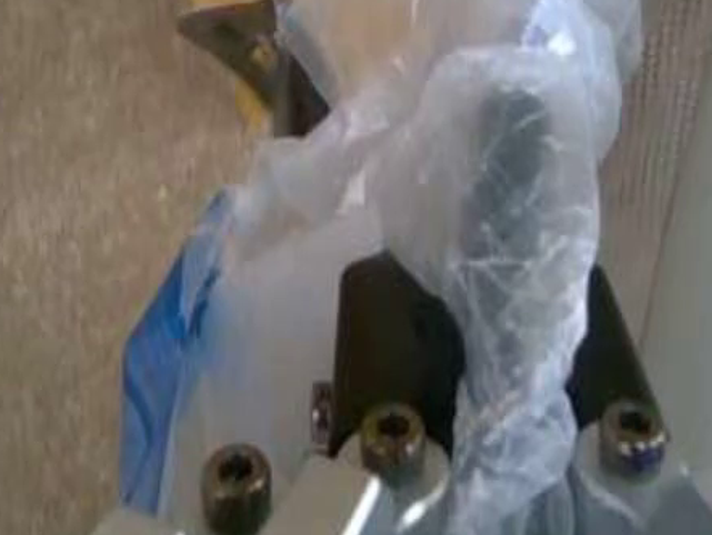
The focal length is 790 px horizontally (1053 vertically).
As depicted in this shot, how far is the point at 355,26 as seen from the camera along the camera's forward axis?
0.17 metres

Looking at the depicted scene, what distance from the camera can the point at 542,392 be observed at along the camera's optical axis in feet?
0.34

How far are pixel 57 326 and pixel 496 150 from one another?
39.9 cm

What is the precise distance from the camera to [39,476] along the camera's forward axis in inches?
16.80

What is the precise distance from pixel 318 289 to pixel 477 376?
1.68 inches

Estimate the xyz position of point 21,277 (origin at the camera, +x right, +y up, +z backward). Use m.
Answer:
(-0.194, -0.004, -0.467)

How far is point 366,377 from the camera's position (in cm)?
11.3

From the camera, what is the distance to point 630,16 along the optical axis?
0.436ft

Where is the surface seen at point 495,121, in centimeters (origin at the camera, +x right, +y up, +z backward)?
(2.1, 1.7, -11.8)

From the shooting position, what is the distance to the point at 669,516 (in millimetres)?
90

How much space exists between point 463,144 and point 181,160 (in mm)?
437

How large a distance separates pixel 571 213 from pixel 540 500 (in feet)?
0.11

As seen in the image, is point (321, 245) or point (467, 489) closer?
point (467, 489)

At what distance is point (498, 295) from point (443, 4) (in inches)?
1.78

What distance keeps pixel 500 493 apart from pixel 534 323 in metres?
0.02

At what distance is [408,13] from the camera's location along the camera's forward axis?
0.511ft

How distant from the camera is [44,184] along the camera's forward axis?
49.3 cm

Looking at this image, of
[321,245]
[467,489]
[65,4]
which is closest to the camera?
[467,489]

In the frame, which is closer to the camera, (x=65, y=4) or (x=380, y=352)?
(x=380, y=352)

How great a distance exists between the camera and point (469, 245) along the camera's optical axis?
0.12 meters

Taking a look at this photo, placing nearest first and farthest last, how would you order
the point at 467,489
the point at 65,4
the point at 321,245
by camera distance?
the point at 467,489, the point at 321,245, the point at 65,4

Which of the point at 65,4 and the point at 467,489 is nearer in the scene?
the point at 467,489

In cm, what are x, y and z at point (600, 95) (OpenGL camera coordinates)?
(3.9, 2.0, -12.2)
